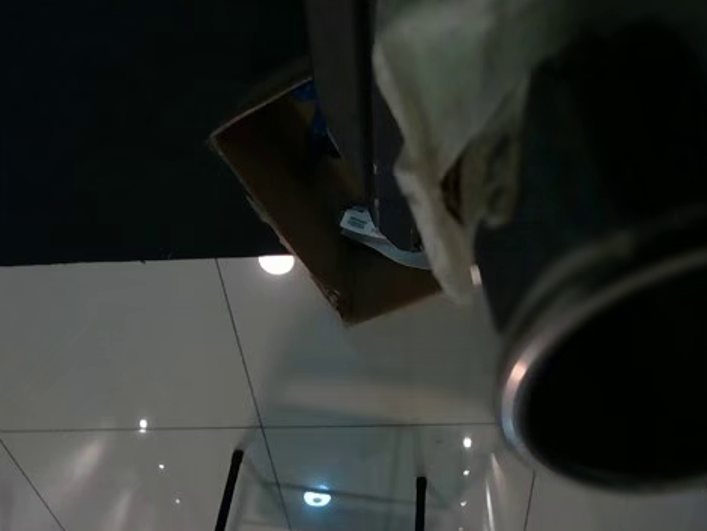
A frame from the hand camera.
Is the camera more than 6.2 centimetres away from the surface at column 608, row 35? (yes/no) yes
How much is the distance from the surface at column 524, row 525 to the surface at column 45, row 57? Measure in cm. 108 centimetres
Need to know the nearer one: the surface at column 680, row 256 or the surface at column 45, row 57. the surface at column 680, row 256
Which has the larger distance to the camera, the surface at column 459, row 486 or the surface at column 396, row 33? the surface at column 459, row 486
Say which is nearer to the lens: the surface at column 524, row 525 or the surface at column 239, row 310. the surface at column 239, row 310
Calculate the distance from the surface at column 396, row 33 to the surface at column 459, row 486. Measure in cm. 109 centimetres
